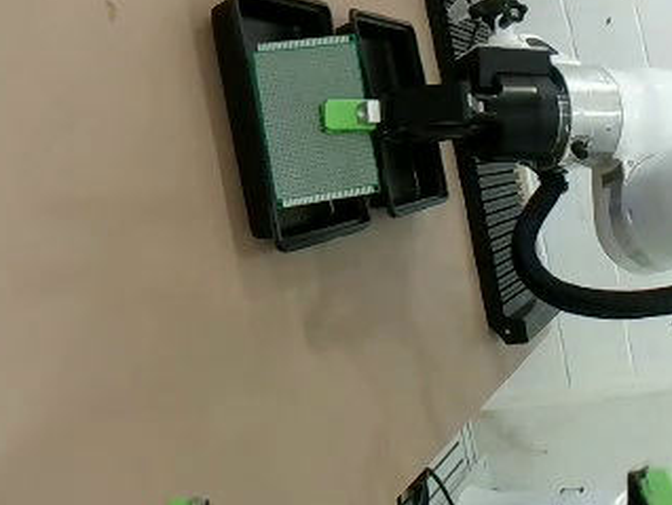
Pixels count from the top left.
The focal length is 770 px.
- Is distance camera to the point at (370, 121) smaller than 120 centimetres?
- yes
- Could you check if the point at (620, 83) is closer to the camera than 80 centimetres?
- yes
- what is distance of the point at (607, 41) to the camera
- about 190.0 centimetres
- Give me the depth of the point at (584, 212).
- about 200.4 centimetres
